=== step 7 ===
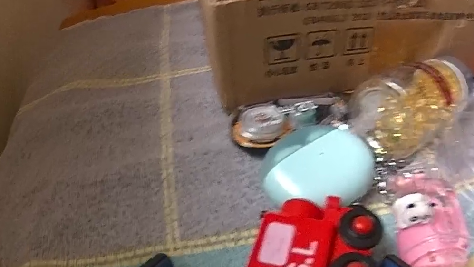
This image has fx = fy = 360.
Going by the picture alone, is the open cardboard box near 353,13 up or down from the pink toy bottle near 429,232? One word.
Up.
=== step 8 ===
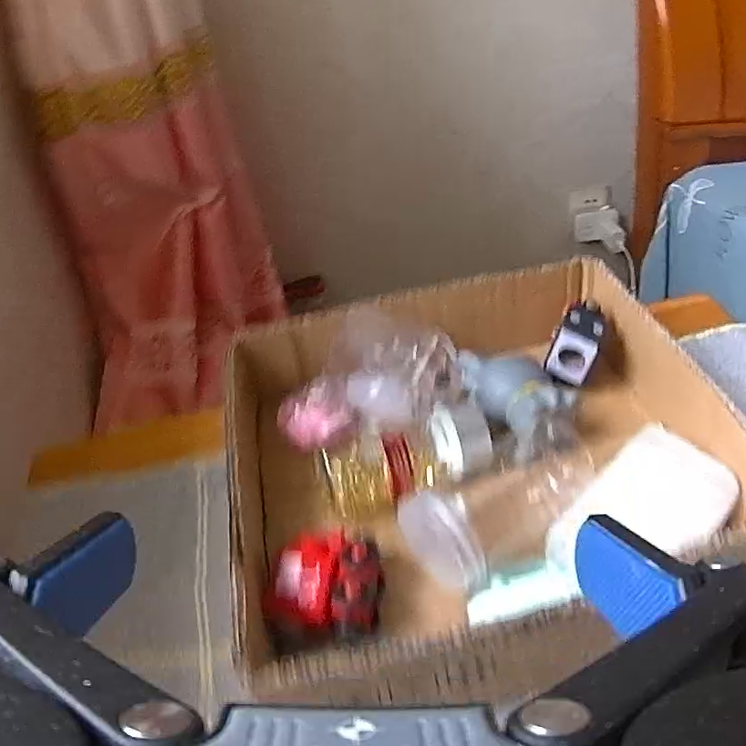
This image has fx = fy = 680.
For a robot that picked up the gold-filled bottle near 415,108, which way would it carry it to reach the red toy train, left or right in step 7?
Left.
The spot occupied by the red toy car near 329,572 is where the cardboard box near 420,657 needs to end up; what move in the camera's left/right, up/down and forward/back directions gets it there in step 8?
Left: 0.036 meters, up: 0.014 meters, forward: 0.066 meters.
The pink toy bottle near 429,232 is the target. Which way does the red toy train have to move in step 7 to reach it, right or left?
Right.
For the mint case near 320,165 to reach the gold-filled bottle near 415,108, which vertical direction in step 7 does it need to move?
Up.
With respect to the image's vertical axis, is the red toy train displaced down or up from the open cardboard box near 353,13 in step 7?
Down.
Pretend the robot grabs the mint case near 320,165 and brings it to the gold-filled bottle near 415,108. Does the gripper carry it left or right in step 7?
Right.
